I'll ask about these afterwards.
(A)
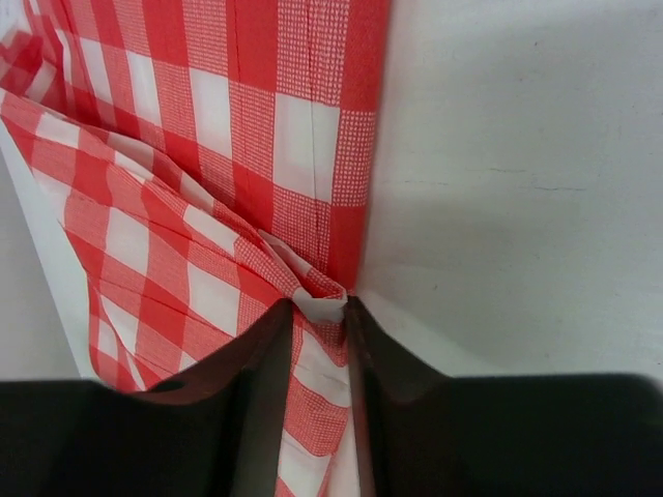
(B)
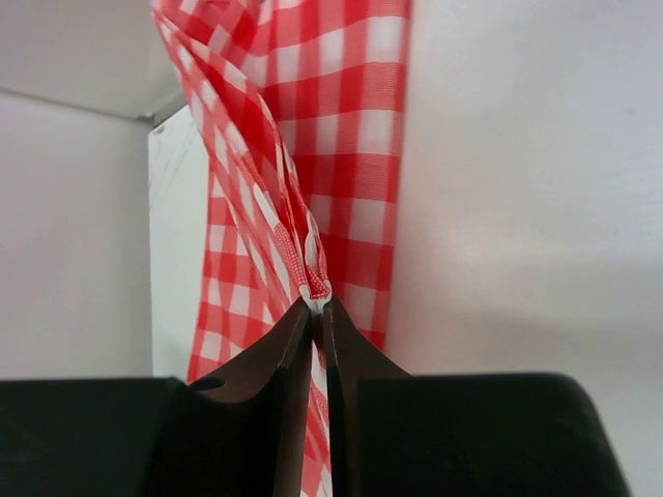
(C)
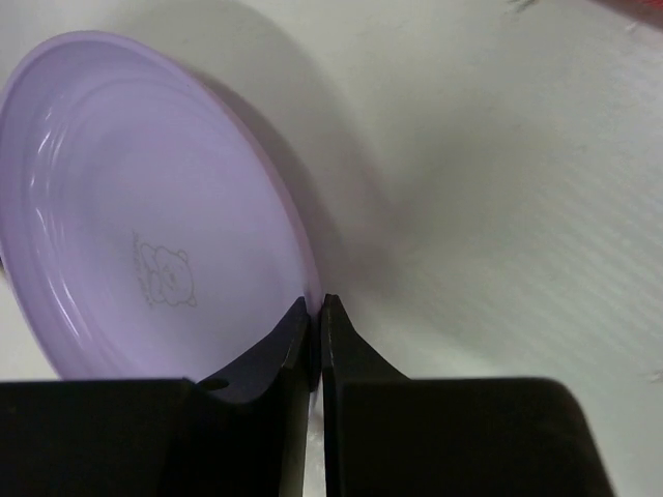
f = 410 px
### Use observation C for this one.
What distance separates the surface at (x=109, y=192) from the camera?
0.199m.

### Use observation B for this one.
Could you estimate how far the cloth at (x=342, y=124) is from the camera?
0.293m.

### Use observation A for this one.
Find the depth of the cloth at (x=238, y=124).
0.157m.

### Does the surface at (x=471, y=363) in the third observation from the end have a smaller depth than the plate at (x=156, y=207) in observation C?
Yes.

